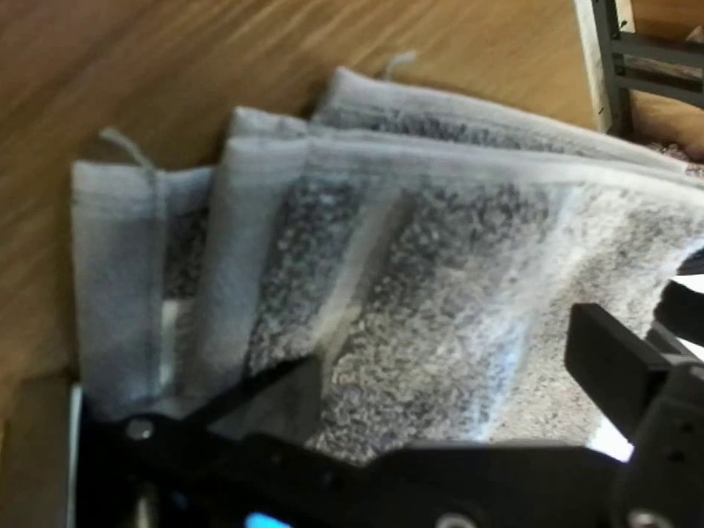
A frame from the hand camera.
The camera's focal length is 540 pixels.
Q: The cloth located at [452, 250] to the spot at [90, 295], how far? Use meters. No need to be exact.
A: 0.08 meters
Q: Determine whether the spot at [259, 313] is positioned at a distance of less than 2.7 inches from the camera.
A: No
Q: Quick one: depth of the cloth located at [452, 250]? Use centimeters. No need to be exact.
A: 14 centimeters
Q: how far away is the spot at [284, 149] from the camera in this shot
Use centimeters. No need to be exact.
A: 11 centimeters
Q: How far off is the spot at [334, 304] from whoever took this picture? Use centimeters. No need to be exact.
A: 13 centimeters
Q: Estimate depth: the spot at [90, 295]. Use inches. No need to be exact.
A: 4 inches
